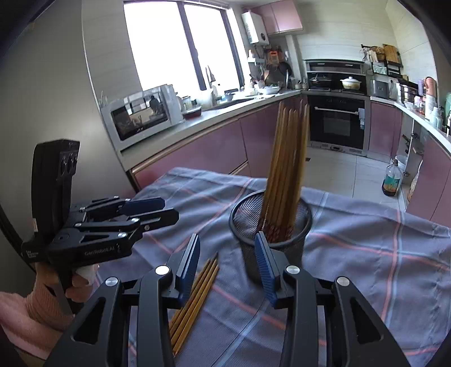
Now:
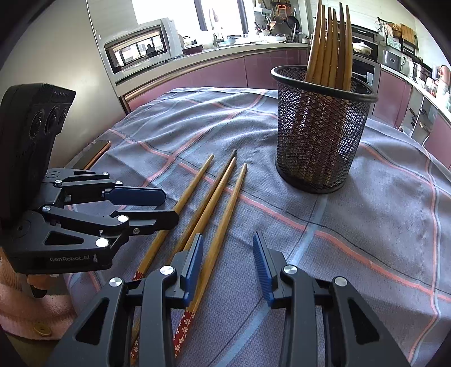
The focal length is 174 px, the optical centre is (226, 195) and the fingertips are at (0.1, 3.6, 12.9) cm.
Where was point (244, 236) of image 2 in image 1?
[216, 315]
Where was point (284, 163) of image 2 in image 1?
[248, 265]
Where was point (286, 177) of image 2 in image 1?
[249, 276]
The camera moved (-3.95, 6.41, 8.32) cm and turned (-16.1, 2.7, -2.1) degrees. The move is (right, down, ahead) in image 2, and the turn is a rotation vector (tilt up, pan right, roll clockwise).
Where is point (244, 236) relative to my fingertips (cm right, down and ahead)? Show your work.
In image 1: (216, 315)
Lens distortion: too large to triangulate
Estimated depth ≈ 13.2 cm
Right of the camera = (x − centre x) × depth / focal length = (244 − 226) × 13.2 / 174 = 1.4 cm
Down from the camera = (y − centre y) × depth / focal length = (236 − 195) × 13.2 / 174 = 3.1 cm
Offset = (right, down, depth) − fingertips = (1.4, 3.1, 13.2) − (0.1, 3.6, 12.9) = (1.3, -0.5, 0.3) cm
Would the fingertips close on that exact spot? yes
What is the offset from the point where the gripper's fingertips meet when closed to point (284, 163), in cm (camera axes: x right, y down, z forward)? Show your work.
In image 1: (248, 265)
Lens distortion: too large to triangulate
Estimated depth ≈ 15.6 cm
Right of the camera ≈ 5.5 cm
Down from the camera ≈ -3.0 cm
Offset = (right, down, depth) − fingertips = (5.5, -3.0, 15.6) − (0.1, 3.6, 12.9) = (5.4, -6.6, 2.7) cm
Would the fingertips close on that exact spot? no
